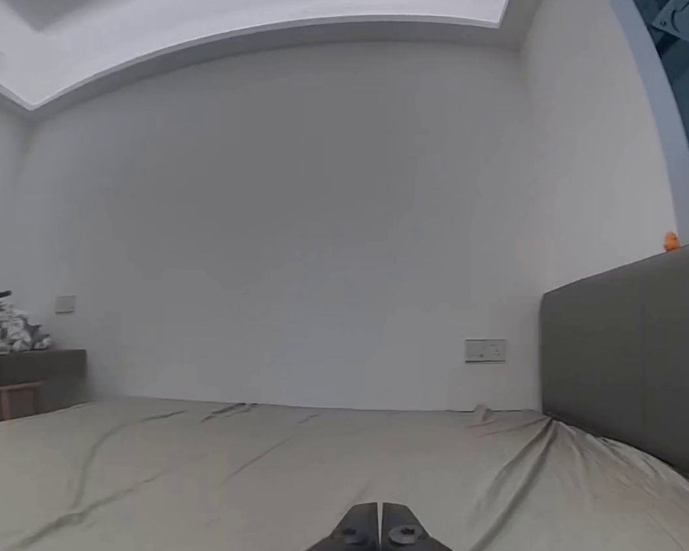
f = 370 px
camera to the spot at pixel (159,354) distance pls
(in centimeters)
About 161.5 cm.

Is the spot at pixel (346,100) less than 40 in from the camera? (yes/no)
No

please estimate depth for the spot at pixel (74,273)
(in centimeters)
Estimated at 176.5 cm.

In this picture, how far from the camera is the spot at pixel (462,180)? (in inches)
It's 62.3 in away.

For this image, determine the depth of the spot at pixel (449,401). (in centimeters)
It's roughly 142.4 cm from the lens.

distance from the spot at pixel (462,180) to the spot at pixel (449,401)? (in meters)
It's about 0.966 m.

